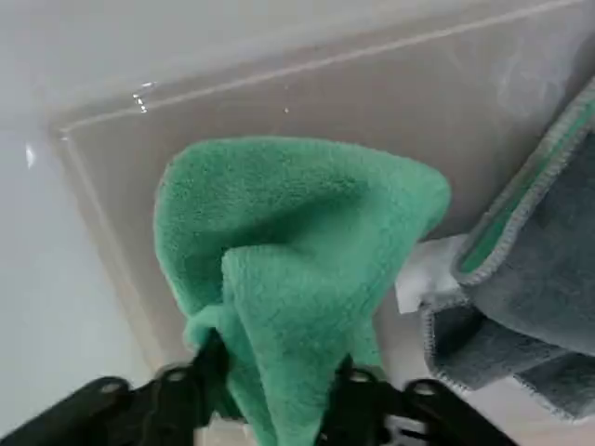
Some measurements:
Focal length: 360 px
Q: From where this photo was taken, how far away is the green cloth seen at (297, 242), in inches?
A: 5.0
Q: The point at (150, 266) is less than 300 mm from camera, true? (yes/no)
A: yes
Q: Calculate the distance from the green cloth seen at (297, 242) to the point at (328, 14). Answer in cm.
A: 8.9
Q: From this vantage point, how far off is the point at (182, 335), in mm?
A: 190
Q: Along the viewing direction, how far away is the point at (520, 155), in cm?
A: 15.7
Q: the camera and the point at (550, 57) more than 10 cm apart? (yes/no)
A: yes
